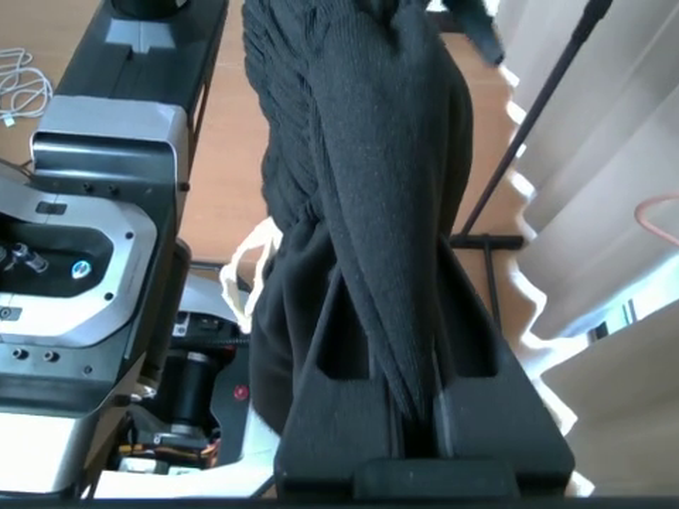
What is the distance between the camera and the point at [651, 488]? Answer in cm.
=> ~86.0 cm.
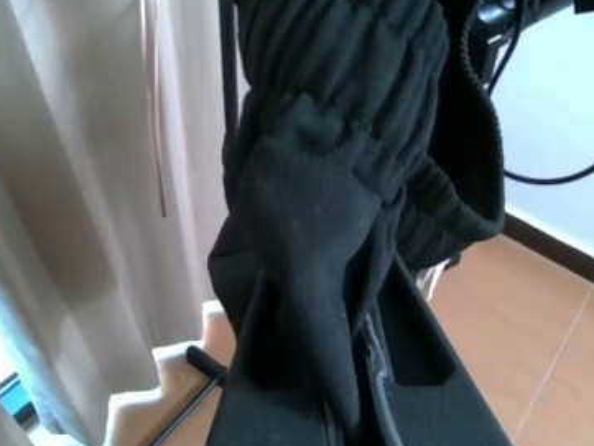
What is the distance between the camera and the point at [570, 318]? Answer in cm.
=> ~159.2 cm.
